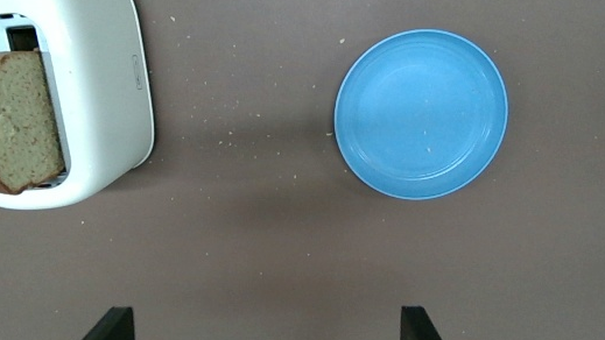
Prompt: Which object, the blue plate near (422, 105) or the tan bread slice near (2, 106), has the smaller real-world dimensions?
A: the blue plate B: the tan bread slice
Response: B

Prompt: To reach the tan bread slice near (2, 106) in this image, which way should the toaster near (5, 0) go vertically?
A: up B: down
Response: B

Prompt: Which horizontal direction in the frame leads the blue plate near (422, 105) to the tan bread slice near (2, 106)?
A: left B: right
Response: A

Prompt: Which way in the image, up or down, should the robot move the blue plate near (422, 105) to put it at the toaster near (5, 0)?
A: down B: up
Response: B

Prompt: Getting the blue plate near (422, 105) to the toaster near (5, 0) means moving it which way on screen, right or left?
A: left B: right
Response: A

